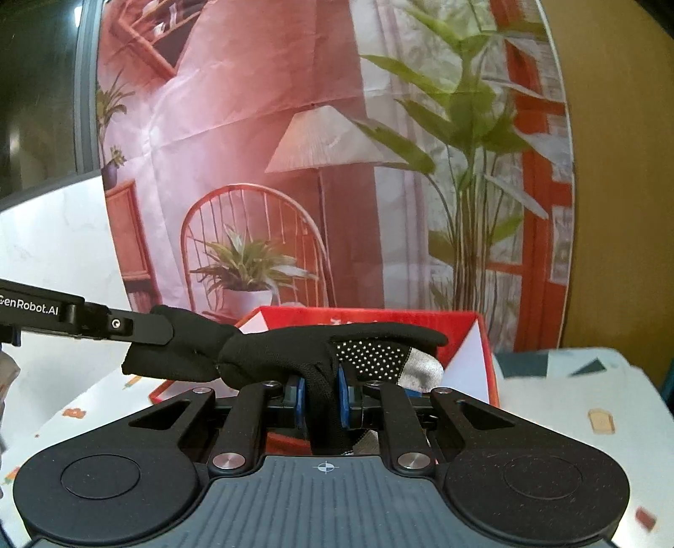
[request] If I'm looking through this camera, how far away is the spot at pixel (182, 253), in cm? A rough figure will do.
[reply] 81 cm
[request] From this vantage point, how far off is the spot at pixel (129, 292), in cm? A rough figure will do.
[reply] 95 cm
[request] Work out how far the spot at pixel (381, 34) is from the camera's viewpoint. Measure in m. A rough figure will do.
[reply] 0.45 m
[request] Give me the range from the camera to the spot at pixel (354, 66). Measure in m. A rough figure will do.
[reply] 0.50 m
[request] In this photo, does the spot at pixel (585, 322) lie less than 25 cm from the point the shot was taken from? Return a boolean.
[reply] false
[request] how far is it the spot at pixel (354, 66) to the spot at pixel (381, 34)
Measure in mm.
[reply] 93 mm
